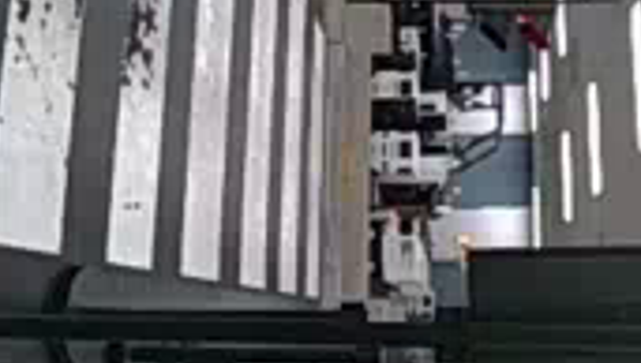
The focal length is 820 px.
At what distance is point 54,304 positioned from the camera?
2.40 m

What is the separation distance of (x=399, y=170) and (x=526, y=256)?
810.3 cm

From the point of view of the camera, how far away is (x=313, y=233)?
646.2cm

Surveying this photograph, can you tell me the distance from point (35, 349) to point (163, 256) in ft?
3.20

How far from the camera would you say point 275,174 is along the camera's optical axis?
5.23 metres

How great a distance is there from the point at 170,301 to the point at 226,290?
83.3cm

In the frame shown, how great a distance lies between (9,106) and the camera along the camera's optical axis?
2.13 metres

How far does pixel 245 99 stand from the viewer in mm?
4435

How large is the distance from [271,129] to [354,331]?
3481 millimetres

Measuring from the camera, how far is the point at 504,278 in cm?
169.3

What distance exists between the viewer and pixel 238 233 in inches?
171.34

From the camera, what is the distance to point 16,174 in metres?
2.18

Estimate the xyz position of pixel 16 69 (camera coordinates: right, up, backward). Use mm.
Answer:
(-805, 301, -2165)

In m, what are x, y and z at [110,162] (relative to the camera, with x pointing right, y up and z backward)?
(-0.707, 0.066, -2.767)

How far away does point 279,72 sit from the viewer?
5280 mm

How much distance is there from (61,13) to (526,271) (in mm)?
1552

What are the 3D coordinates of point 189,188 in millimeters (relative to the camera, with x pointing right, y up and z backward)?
(-567, -29, -3560)
